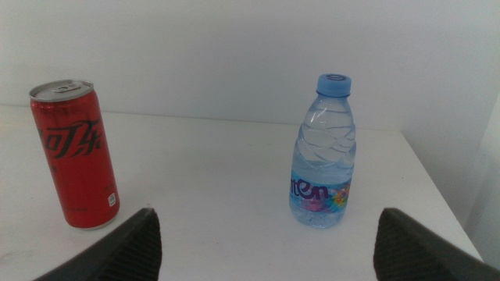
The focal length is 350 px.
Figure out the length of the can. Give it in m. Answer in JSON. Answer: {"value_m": 0.153}
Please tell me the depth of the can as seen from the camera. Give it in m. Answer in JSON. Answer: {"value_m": 0.331}
